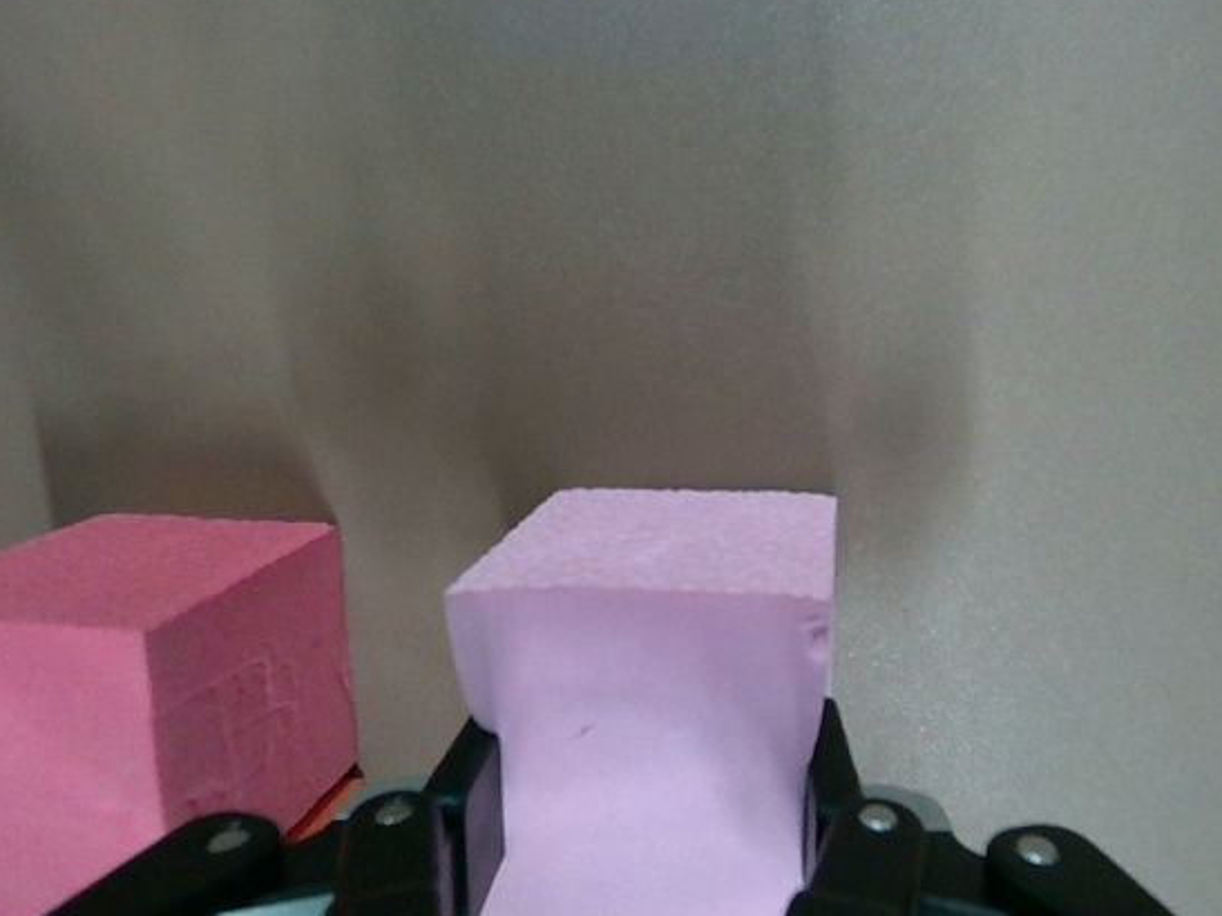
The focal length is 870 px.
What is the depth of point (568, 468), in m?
0.190
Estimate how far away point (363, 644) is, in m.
0.202
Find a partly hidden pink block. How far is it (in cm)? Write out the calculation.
Location: (640, 633)
Opposite edges: (476, 716), (815, 731)
Size in pixels = sqrt((815 - 476)^2 + (731 - 716)^2) = 339 px
Real size ≈ 5.2 cm
Distance = focal length * real size / size in pixels = 870 * 5.2 / 339 = 13.3 cm
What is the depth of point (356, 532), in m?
0.197
